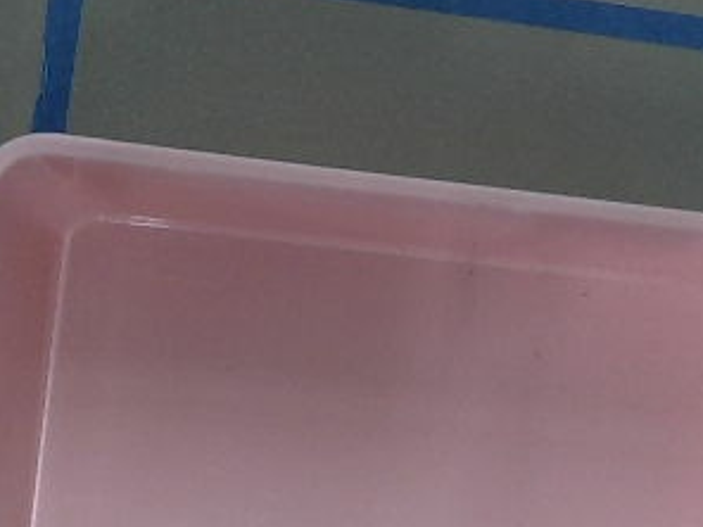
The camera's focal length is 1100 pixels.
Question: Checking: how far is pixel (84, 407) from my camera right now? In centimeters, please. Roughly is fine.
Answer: 31 centimeters

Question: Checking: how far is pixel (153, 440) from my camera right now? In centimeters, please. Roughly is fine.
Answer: 32 centimeters

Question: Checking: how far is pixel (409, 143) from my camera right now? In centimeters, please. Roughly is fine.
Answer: 33 centimeters

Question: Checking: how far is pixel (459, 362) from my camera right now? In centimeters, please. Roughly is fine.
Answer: 33 centimeters

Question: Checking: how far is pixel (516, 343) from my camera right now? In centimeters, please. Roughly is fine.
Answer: 33 centimeters

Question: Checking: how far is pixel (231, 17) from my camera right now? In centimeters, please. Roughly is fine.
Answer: 32 centimeters

